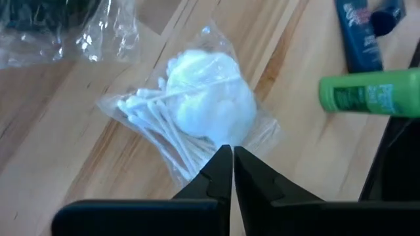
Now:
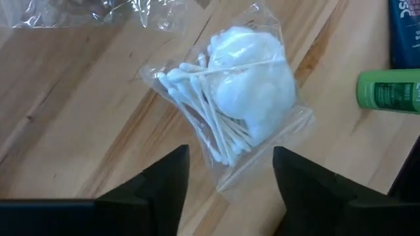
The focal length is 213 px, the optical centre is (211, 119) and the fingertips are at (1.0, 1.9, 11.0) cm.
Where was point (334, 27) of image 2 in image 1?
[289, 41]
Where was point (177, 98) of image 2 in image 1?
[138, 123]
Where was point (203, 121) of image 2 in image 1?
[167, 143]
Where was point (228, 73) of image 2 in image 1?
[186, 95]
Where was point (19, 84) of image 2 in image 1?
out of view
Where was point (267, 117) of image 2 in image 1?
[230, 132]
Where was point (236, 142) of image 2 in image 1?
[203, 159]
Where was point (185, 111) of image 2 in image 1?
[148, 135]
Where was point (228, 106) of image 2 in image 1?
[189, 126]
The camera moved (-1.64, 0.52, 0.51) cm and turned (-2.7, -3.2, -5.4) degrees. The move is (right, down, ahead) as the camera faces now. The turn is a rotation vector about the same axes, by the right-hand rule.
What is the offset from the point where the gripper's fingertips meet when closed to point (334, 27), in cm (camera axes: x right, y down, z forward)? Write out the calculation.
Match in image 1: (289, 41)
Lens distortion: small
Without the rotation = (289, 41) rotated by (2.7, 3.2, 5.4) degrees = (312, 36)
Disparity in x = 312 - 334 = -22 px
Pixels from centre = 312 - 211 = 101 px
Depth = (focal length * move right - pixels from centre * move ahead) / disparity = (213 * (-1.64) - 101 * 0.51) / (-22) = (-349.32 - 51.51) / (-22) = -400.83 / (-22) = 18.2 cm
Right of the camera: about 10.6 cm
Down from the camera: about -8.0 cm
Offset = (right, down, depth) - fingertips = (10.6, -8.0, 18.2) - (1.0, 1.9, 11.0) = (9.6, -9.9, 7.2) cm
Between the fingers? no
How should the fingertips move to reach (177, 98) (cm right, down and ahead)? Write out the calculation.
Match in image 1: (138, 123)
Lens distortion: small
Without the rotation = (138, 123) rotated by (2.7, 3.2, 5.4) degrees = (151, 107)
Disparity in x = 151 - 177 = -26 px
Pixels from centre = 151 - 211 = -60 px
Depth = (focal length * move right - pixels from centre * move ahead) / disparity = (213 * (-1.64) - (-60) * 0.51) / (-26) = (-349.32 - (-30.6)) / (-26) = -318.72 / (-26) = 12.3 cm
Right of the camera = (x - centre x) * depth / focal length = (177 - 211) * 12.3 / 213 = -2.0 cm
Down from the camera = (y - centre y) * depth / focal length = (98 - 119) * 12.3 / 213 = -1.2 cm
Offset = (right, down, depth) - fingertips = (-2.0, -1.2, 12.3) - (1.0, 1.9, 11.0) = (-3.0, -3.1, 1.3) cm
Between the fingers? no
